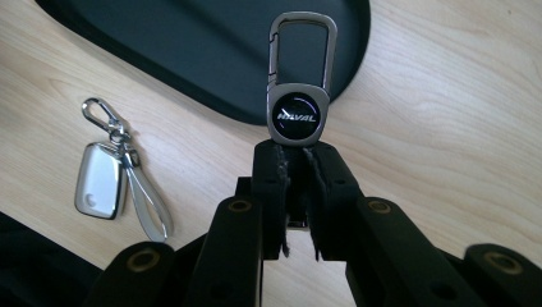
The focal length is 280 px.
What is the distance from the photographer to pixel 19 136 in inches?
10.36

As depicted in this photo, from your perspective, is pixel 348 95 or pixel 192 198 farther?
pixel 192 198

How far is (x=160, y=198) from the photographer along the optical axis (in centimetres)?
26.3

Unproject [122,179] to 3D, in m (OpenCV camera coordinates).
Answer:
(-0.136, 0.024, 0.253)

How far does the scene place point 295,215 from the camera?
9.1 cm

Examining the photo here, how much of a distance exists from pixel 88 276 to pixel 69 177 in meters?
0.104

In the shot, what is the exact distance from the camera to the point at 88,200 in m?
0.258

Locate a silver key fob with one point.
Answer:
(99, 178)

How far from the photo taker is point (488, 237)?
247mm

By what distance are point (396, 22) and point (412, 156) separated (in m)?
0.115

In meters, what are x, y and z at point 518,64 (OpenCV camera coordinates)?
(0.207, -0.074, 0.231)

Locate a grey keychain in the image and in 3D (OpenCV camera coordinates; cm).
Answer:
(298, 110), at (0.8, -1.2, 8.1)

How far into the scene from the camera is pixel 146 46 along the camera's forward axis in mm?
247

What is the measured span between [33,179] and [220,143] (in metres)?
0.187

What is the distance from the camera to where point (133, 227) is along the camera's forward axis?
0.877 ft

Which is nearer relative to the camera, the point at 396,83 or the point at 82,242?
the point at 396,83

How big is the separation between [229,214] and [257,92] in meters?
0.192

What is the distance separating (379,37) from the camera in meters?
0.235
